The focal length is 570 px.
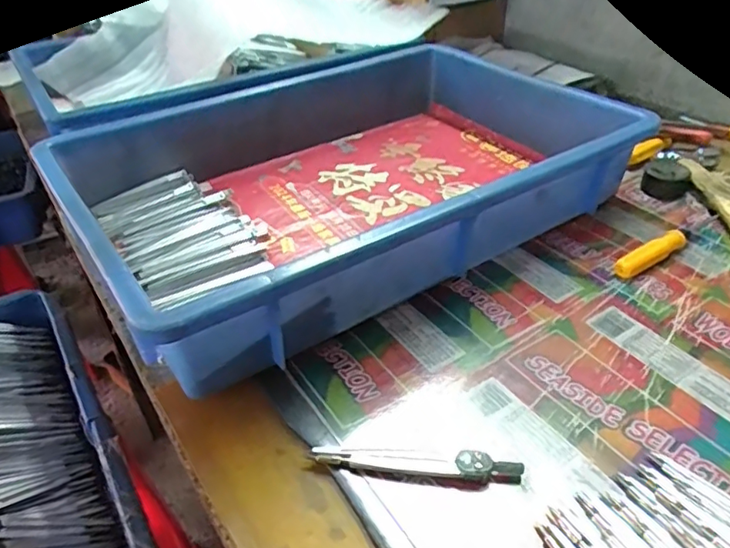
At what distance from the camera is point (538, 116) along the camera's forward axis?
1.846 ft

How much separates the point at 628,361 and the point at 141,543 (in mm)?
336

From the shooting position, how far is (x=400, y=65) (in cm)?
59.2

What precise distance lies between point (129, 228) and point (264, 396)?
8.82 inches

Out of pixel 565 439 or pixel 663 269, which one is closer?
pixel 565 439

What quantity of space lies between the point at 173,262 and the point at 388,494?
0.231 metres

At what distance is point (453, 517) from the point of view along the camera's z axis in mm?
280

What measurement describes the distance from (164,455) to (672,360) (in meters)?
0.942

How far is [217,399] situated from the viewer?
1.119 ft

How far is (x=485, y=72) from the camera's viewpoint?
0.582m

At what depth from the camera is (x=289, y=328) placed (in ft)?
1.110

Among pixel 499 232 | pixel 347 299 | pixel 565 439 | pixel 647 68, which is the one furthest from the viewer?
pixel 647 68

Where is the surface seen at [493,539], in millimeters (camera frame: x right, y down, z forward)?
(61, 126, 269)

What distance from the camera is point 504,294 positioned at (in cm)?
40.8

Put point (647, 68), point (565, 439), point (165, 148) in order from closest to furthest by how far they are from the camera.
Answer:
1. point (565, 439)
2. point (165, 148)
3. point (647, 68)

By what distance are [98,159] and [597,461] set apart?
444 mm

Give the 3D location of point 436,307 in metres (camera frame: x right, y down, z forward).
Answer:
(0.050, 0.023, 0.394)

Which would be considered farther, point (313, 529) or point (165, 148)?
point (165, 148)

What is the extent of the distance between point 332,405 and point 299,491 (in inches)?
2.21

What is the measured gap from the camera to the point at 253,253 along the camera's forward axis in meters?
0.421

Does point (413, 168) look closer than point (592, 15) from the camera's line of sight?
Yes

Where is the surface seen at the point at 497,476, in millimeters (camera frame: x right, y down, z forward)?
(70, 107, 299)

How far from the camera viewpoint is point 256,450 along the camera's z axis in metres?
0.311
